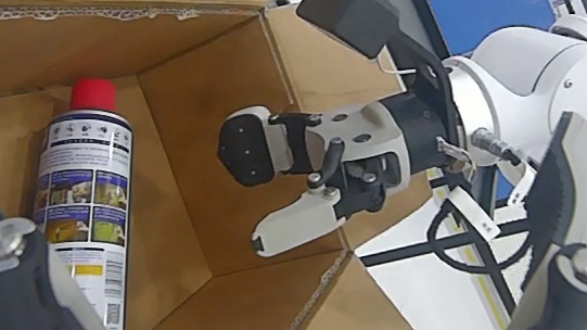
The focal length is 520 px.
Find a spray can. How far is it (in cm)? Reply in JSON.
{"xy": [81, 204], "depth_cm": 33.6}
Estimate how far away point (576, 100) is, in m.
0.335
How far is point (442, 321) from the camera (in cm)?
263.5
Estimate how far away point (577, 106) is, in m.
0.337
